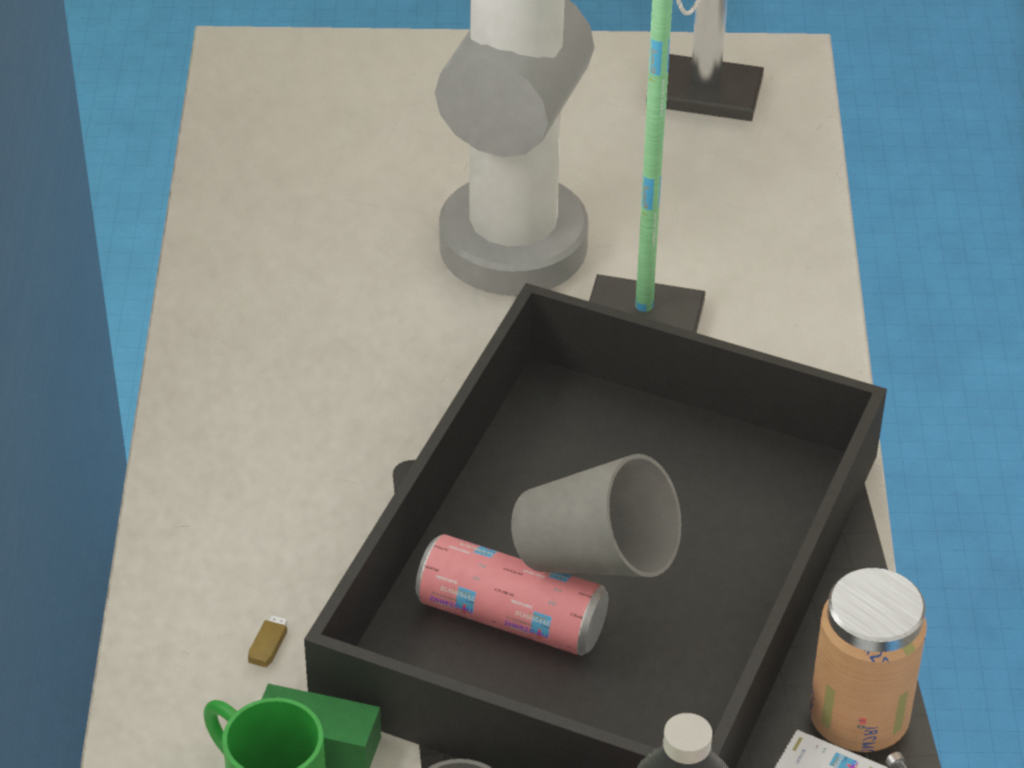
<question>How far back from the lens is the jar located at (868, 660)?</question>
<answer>1.80 m</answer>
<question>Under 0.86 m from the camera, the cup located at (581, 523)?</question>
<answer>nope</answer>
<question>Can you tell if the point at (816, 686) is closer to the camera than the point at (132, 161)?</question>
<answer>yep</answer>
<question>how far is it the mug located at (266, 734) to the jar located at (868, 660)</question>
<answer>0.42 m</answer>
